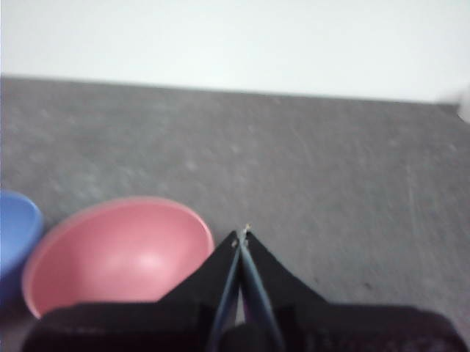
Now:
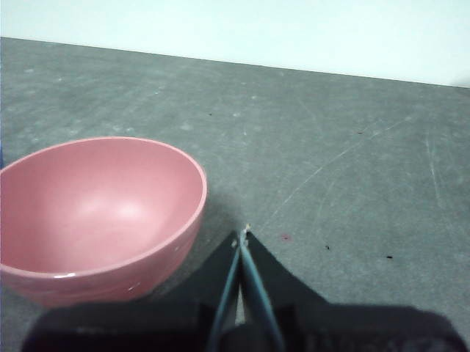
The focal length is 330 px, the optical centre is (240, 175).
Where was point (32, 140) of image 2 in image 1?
[56, 190]
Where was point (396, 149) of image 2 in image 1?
[379, 177]
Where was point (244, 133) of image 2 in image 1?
[244, 169]
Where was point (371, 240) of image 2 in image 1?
[354, 271]
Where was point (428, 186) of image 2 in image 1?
[406, 214]
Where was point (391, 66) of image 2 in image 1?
[377, 87]
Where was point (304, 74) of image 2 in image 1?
[296, 99]
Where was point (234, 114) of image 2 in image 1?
[234, 149]
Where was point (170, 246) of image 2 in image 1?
hidden
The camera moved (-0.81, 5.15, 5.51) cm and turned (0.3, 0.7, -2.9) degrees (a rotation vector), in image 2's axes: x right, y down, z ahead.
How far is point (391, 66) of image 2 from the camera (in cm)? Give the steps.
Match in image 1: (377, 87)
Lens distortion: small
Corrected for the turn = (377, 87) rotated by (-0.3, -0.7, 2.9) degrees = (376, 96)
Parallax in y = 96 - 66 = 30 px
Pixels from centre = 96 - 175 = -79 px
Depth = (focal length * move down - pixels from centre * move ahead) / parallax = (330 * 5.15 - (-79) * 5.51) / 30 = (1699.5 - (-435.29)) / 30 = 2134.79 / 30 = 71.2 cm
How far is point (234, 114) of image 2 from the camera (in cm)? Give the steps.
Match in image 1: (234, 149)
Lens distortion: small
Corrected for the turn = (234, 149) rotated by (-0.3, -0.7, 2.9) degrees = (231, 150)
Parallax in y = 150 - 114 = 36 px
Pixels from centre = 150 - 175 = -25 px
Depth = (focal length * move down - pixels from centre * move ahead) / parallax = (330 * 5.15 - (-25) * 5.51) / 36 = (1699.5 - (-137.75)) / 36 = 1837.25 / 36 = 51.0 cm
